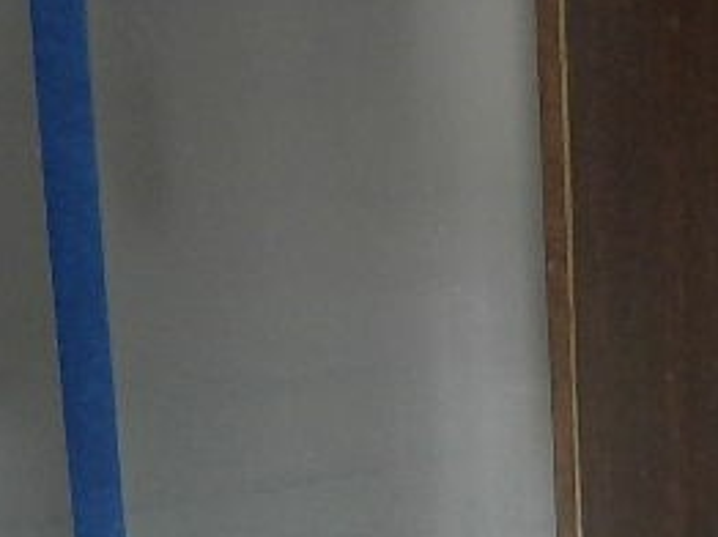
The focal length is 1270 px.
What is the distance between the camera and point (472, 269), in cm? Approx. 28.1 cm
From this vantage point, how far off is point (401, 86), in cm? Approx. 26.9 cm
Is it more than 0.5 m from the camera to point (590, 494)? No
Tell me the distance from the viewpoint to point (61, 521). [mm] Approx. 261 mm
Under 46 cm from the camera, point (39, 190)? Yes
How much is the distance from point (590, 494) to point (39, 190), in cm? Approx. 13.0 cm
